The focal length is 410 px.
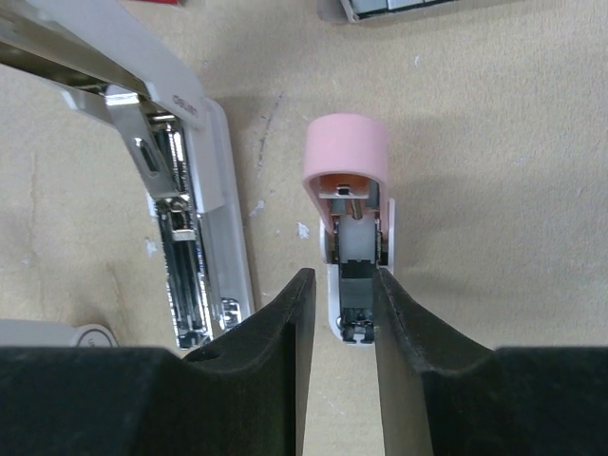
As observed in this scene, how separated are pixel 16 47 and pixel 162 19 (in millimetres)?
88

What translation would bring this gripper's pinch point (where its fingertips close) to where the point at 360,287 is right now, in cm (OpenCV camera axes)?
(0.8, 0.6, 1.2)

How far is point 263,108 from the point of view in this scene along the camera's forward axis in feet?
0.557

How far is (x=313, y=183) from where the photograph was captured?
4.29 inches

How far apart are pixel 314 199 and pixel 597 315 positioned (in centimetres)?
13.6

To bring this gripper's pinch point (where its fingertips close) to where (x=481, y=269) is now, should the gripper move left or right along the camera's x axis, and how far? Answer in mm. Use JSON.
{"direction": "right", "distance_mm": 60}

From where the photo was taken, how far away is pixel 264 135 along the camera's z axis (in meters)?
0.172

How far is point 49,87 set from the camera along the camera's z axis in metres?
0.186

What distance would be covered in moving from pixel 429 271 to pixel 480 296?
2.4 cm

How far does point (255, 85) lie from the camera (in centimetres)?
16.8

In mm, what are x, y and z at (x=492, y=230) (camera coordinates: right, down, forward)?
(77, 1, 162)

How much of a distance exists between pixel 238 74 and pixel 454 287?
12.5 centimetres

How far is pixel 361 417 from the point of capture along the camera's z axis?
194 mm

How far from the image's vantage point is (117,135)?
0.607ft

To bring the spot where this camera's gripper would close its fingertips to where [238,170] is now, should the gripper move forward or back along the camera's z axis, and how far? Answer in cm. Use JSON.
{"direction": "forward", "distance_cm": 2.9}

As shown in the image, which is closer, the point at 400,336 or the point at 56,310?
the point at 400,336

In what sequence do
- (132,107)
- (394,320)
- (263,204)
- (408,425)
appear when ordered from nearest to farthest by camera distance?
(408,425) < (394,320) < (132,107) < (263,204)

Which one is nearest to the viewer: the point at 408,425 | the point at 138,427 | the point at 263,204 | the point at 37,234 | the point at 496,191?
the point at 138,427

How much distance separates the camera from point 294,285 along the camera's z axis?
0.126 m

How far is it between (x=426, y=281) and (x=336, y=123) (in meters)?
0.098

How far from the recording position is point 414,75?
155 mm

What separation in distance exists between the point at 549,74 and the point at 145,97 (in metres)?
0.141

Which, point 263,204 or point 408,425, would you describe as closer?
point 408,425

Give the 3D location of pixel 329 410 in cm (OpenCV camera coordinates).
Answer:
(1.2, 8.8, 19.7)

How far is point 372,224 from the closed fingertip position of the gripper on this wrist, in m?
0.022

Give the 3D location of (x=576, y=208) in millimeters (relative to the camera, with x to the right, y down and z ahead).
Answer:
(108, -8, 153)

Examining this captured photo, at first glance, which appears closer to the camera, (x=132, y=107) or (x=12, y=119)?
(x=132, y=107)
